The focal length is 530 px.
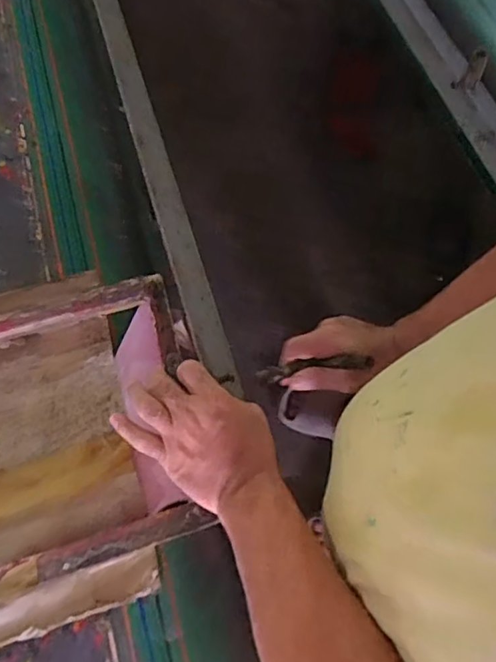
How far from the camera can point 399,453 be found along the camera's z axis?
396 millimetres

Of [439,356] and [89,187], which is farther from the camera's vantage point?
[89,187]

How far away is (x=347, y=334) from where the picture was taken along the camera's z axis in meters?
0.579

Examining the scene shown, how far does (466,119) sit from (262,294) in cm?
93.1

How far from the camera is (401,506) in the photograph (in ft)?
1.238

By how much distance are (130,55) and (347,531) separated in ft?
2.345

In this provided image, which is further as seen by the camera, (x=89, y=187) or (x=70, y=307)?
(x=89, y=187)

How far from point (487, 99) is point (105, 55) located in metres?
0.555

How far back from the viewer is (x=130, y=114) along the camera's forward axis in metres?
0.711

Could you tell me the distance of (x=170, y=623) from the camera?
22.14 inches

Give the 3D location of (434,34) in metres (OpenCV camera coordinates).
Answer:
(0.287, -0.460, 0.748)

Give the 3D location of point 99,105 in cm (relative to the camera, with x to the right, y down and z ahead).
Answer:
(-21.3, -32.8, 70.8)

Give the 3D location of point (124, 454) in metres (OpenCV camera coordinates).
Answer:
(-0.130, 0.120, 0.591)

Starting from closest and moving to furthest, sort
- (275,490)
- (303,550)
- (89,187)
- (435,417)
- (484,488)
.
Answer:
(484,488)
(435,417)
(303,550)
(275,490)
(89,187)

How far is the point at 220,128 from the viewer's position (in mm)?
1586

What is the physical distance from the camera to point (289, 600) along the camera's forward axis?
42.0 centimetres

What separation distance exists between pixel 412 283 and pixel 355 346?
104.7 centimetres

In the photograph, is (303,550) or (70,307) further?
(70,307)

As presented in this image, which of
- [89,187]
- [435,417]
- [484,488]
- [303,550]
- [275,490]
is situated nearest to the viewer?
[484,488]

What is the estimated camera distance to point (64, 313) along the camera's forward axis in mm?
599

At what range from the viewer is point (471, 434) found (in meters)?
0.329

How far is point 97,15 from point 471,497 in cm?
81.5

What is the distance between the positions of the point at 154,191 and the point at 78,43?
11.67 inches
